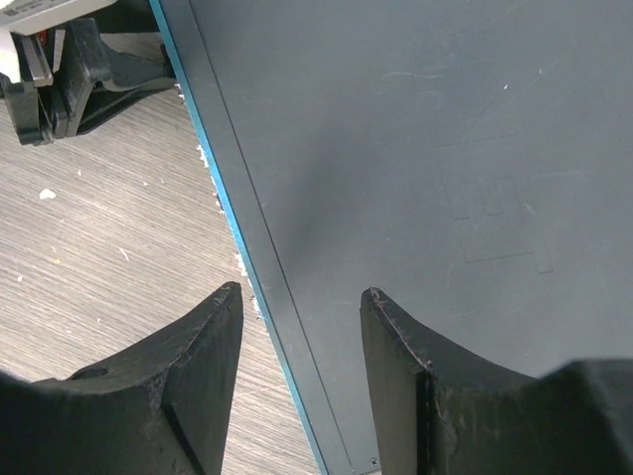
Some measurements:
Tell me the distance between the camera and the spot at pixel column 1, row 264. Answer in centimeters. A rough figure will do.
29
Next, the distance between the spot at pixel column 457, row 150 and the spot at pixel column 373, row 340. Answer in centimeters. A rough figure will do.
16
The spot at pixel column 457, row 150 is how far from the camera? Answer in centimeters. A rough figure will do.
24
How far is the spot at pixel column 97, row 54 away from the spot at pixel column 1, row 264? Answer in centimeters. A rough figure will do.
20
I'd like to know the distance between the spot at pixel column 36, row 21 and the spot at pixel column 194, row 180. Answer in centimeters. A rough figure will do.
14
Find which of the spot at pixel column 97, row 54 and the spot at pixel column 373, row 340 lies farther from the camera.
spot at pixel column 97, row 54
